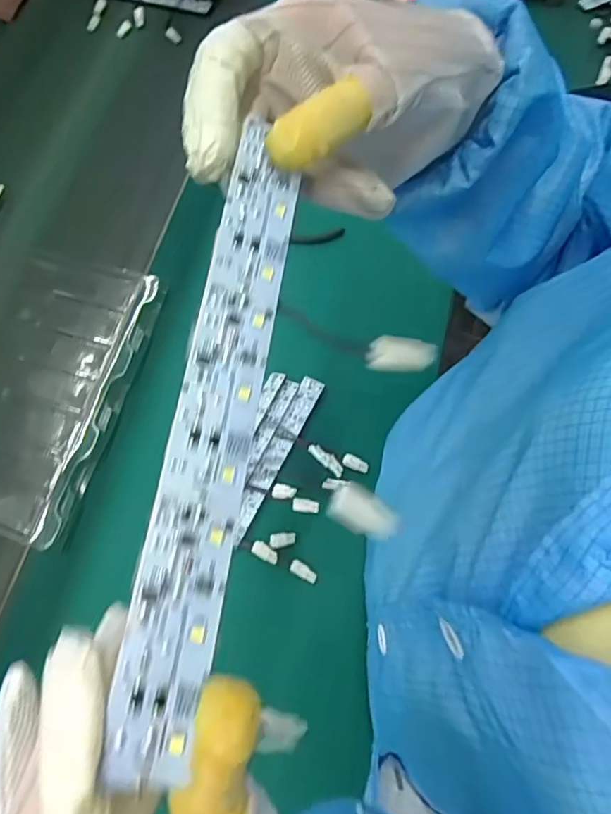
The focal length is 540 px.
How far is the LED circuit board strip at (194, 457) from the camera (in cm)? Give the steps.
Edges: (265, 124), (122, 790)
True size ≈ 19.9 cm
Size in pixels = √((265 − 122)² + (790 − 124)²) = 681 px
Distance from the camera = focal length × true size / size in pixels = 540 × 19.9 / 681 = 15.8 cm
